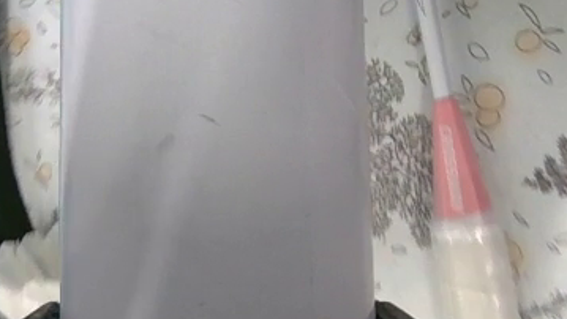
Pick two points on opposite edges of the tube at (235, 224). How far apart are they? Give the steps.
Physical span: about 5.3 cm
Endpoints: (61, 226), (368, 224)
Span in pixels = sqrt((368 - 61)^2 + (226 - 224)^2) = 307 px
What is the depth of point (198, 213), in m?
0.108
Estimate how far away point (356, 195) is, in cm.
11.9
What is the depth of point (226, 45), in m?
0.110
